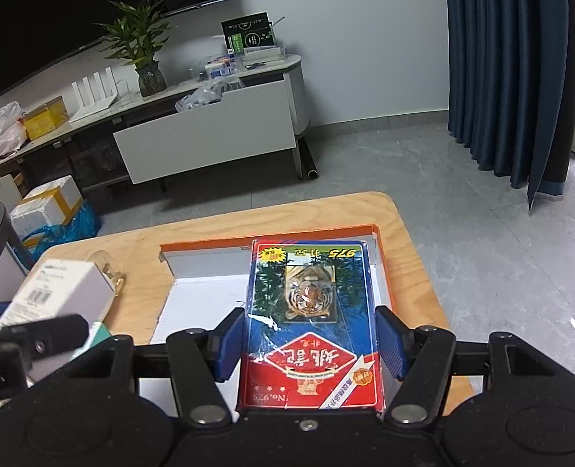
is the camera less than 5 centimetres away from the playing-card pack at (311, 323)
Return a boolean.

false

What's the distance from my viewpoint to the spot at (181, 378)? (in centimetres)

approximately 6.8 centimetres

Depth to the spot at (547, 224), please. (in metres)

approximately 0.870 metres

